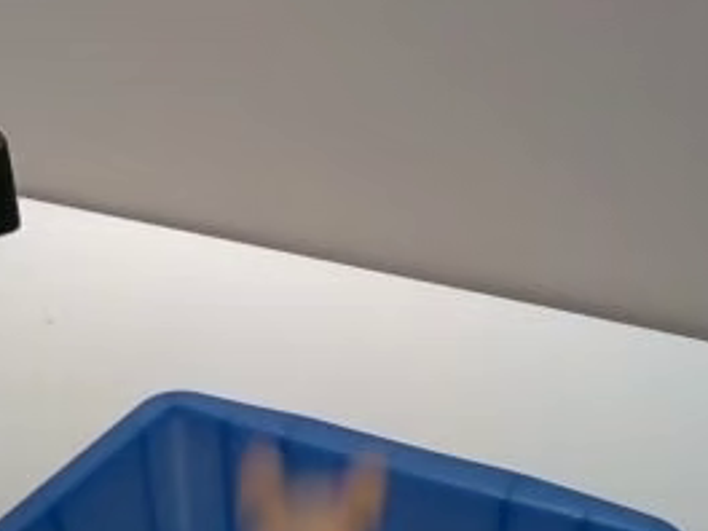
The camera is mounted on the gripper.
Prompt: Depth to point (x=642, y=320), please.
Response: It's about 21.9 in away.

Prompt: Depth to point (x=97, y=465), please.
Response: It's about 12.4 in away.

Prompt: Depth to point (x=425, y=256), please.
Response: It's about 23.6 in away.

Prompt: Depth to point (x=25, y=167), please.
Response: It's about 27.8 in away.

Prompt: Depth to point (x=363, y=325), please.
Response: It's about 21.4 in away.

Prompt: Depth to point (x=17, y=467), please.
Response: It's about 17.0 in away.

